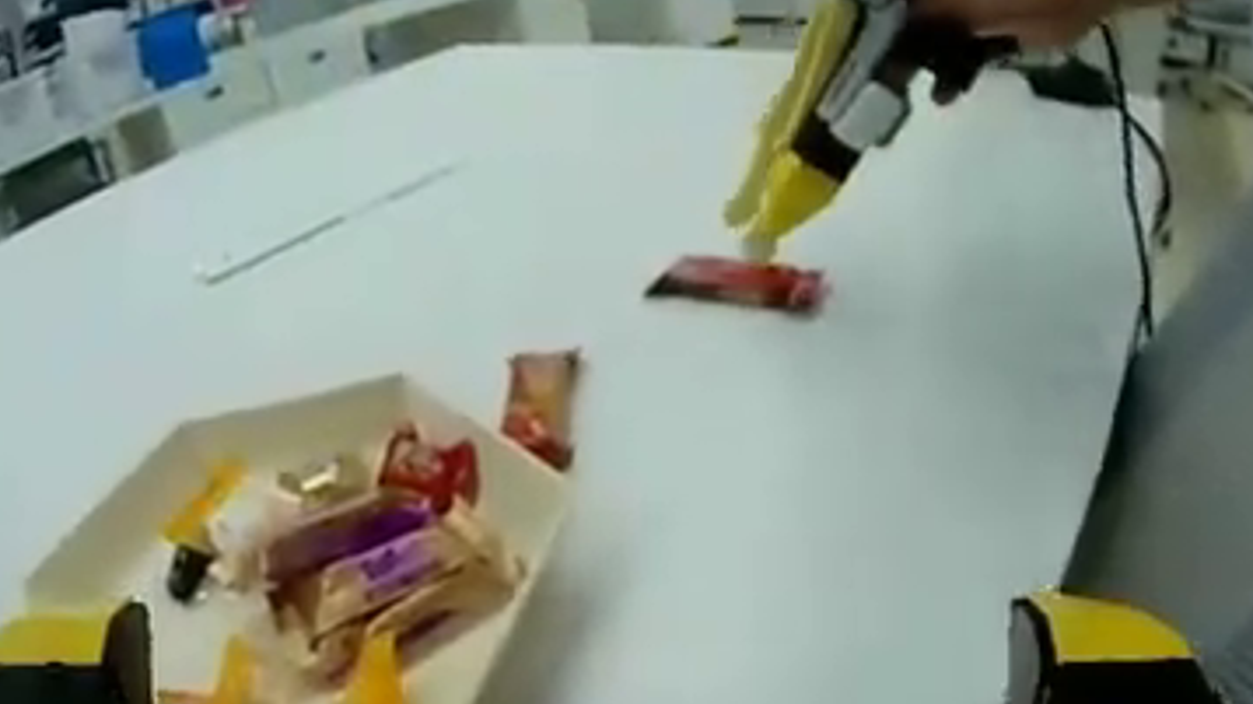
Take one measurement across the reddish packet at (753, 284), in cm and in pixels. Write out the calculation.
True size ≈ 9.1 cm
Edges: (661, 273), (824, 294)
Apparent size = √((824 - 661)² + (294 - 273)²) = 164 px
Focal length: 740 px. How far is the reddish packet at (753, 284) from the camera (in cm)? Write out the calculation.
Distance = focal length · true size / apparent size = 740 · 9.1 / 164 = 41.1 cm
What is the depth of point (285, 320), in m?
0.468
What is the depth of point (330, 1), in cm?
396.4
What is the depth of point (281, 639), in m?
0.214
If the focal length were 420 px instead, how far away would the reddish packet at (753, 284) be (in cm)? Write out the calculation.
Distance = focal length · true size / apparent size = 420 · 9.1 / 164 = 23.3 cm
